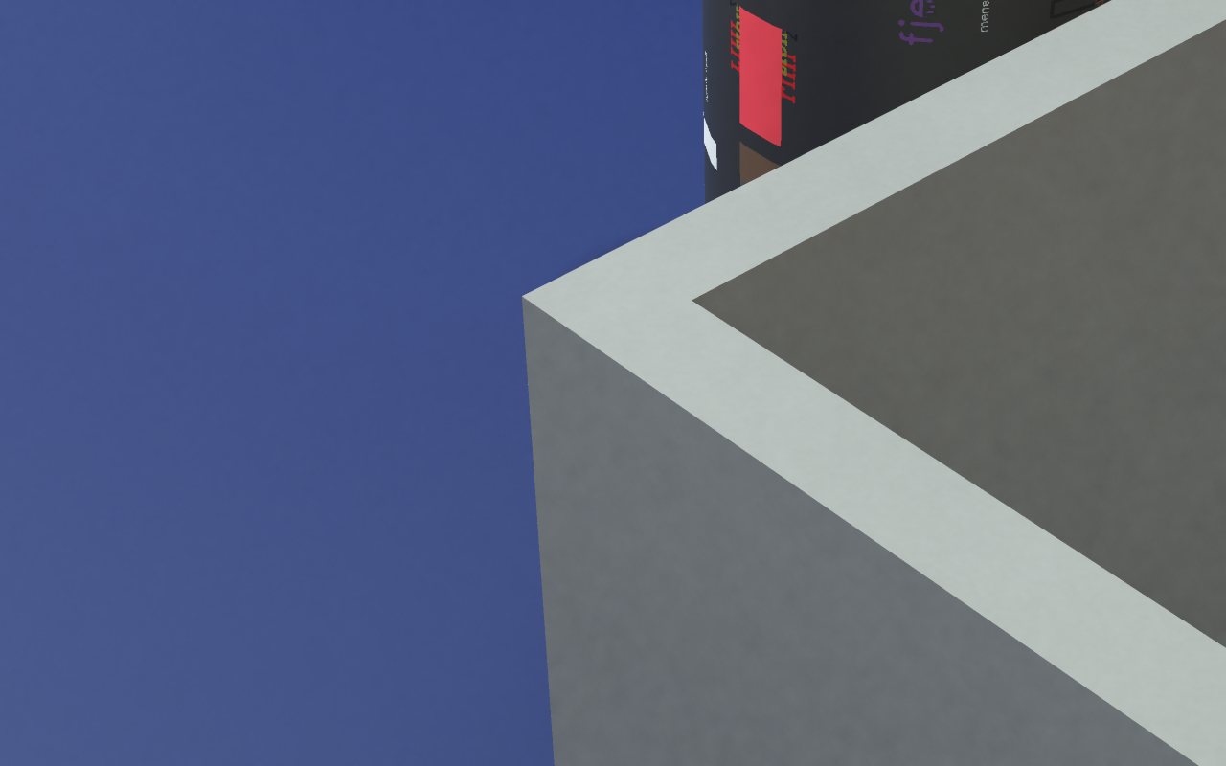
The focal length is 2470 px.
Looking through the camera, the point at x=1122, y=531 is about 29.8 cm away.
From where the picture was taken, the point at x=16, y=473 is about 39.8 cm away.
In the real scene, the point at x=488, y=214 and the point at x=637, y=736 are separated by 22.0 cm, point to point.
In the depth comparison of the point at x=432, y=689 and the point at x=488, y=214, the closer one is the point at x=432, y=689.
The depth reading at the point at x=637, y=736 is 24.4 cm.
